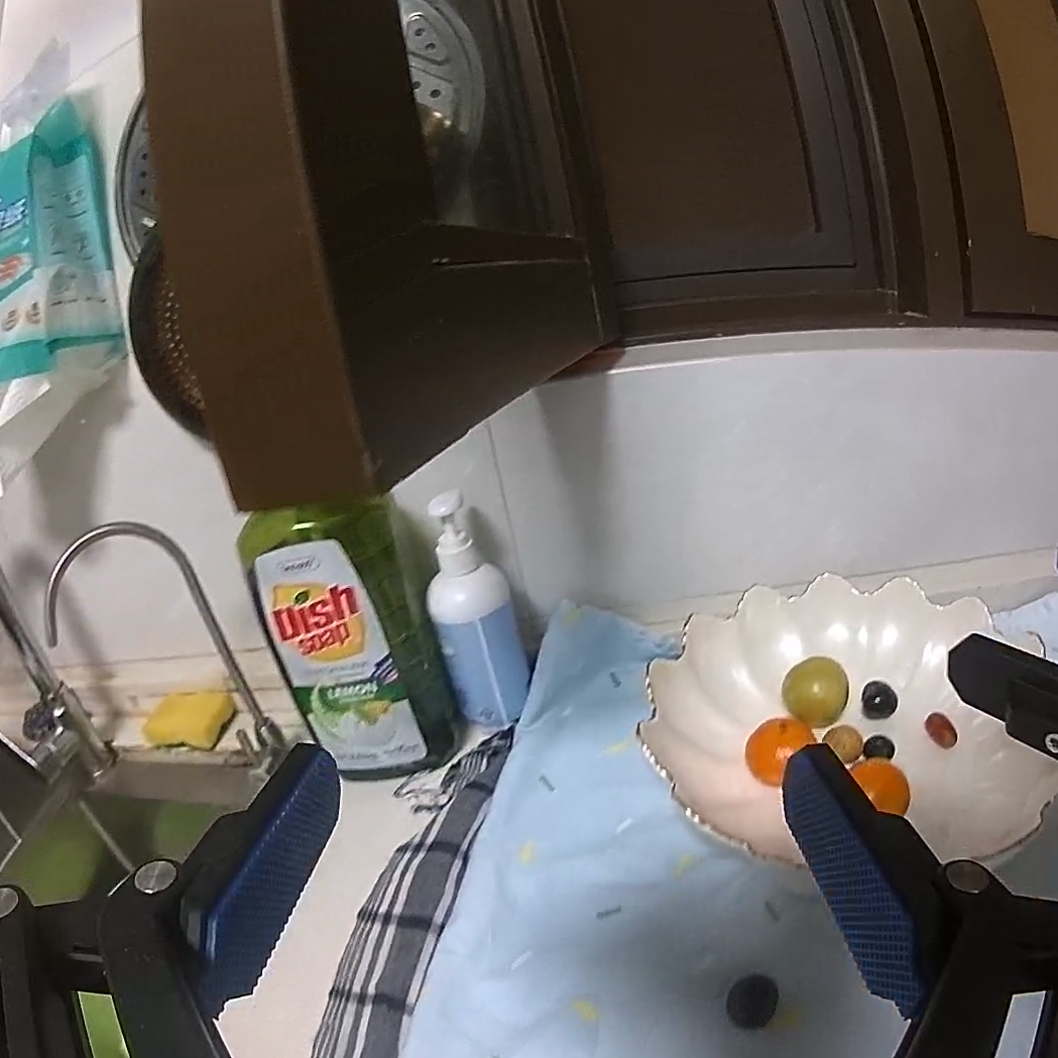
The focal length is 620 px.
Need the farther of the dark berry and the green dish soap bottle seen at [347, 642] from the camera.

the green dish soap bottle

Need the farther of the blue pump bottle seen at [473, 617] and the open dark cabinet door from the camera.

the blue pump bottle

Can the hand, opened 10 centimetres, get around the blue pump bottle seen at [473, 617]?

yes

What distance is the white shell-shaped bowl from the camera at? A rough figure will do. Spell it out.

twenty-eight centimetres

